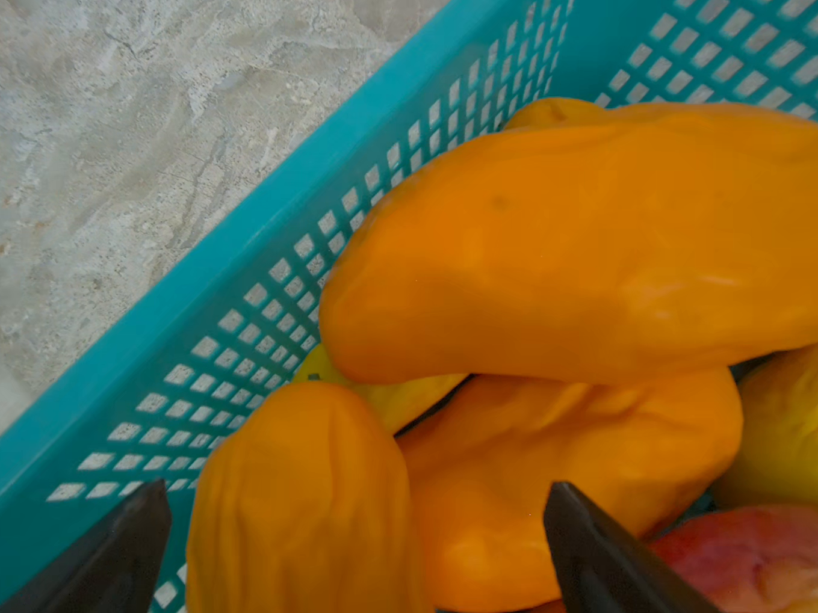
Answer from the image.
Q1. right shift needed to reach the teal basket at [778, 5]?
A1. yes

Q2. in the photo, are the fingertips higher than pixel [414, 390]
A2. no

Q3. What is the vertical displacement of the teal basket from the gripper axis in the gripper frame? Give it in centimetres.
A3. 10.2 cm up

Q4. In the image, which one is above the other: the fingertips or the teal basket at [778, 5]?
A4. the teal basket at [778, 5]

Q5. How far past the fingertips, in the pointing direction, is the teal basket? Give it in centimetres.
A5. approximately 11.4 cm

